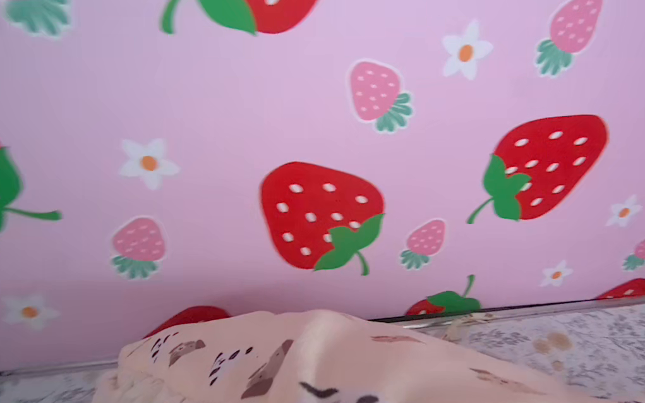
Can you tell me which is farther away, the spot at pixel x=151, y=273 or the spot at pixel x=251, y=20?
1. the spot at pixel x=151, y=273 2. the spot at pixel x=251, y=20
1
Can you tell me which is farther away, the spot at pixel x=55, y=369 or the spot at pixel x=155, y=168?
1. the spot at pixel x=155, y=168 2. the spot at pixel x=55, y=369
2
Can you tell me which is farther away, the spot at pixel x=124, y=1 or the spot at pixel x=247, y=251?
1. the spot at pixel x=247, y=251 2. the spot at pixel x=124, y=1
1
